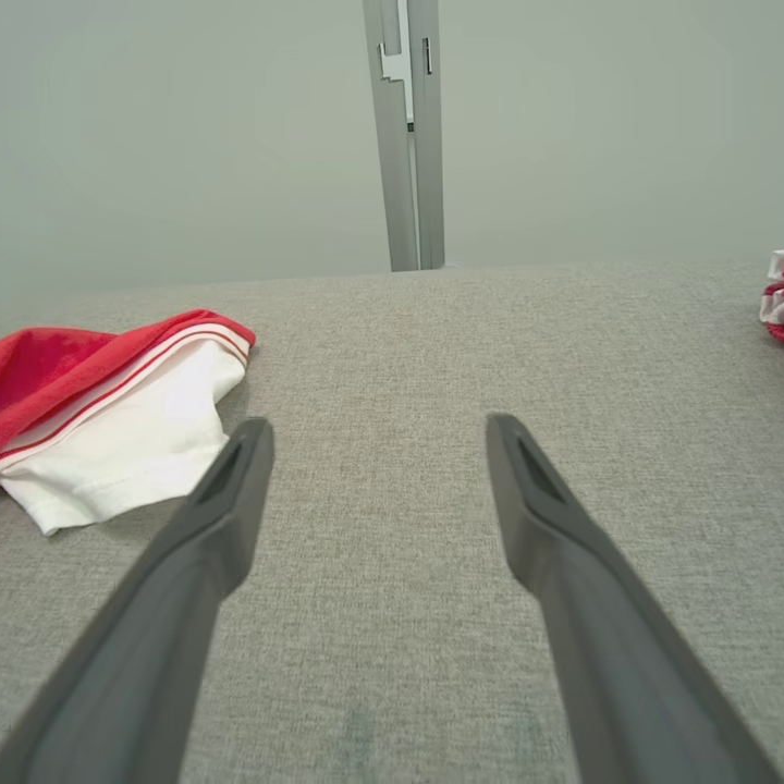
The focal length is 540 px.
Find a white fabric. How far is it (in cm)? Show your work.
Location: (124, 461)
Endpoints: (32, 516), (242, 377)
Span in pixels = √((242 - 32)² + (516 - 377)²) = 252 px
Actual span ≈ 11.0 cm
Depth = focal length · actual span / span in pixels = 540 · 11.0 / 252 = 23.6 cm
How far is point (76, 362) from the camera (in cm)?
28.0
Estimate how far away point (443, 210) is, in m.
0.684
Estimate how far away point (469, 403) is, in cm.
26.3
